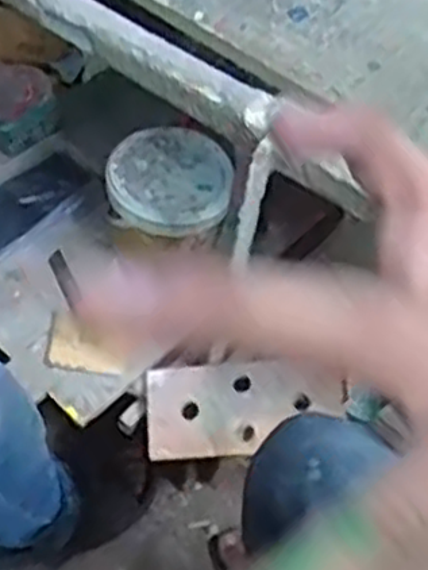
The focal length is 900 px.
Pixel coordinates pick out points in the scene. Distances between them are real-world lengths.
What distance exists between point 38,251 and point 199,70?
0.336 m

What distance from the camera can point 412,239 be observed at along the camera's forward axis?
19.4cm

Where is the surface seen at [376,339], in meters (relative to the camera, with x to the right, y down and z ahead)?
(0.027, 0.009, 0.152)

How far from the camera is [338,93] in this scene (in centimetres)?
70.3

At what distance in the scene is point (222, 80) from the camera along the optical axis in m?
0.731

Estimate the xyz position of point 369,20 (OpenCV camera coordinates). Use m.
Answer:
(0.128, -0.220, 0.760)

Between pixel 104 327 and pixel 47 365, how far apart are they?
7.6cm

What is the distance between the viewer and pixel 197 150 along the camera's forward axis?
37.64 inches

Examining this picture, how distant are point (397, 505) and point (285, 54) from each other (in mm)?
610

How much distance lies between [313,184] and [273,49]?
11.9 cm

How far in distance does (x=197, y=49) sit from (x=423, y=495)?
2.103 ft

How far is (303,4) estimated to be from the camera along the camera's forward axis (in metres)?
0.765

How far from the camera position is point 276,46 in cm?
73.0

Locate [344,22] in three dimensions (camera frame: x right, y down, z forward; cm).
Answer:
(10.8, -21.9, 75.8)

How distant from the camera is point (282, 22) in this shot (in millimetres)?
750

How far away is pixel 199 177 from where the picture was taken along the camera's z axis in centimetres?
93.1

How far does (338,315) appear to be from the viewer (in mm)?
151
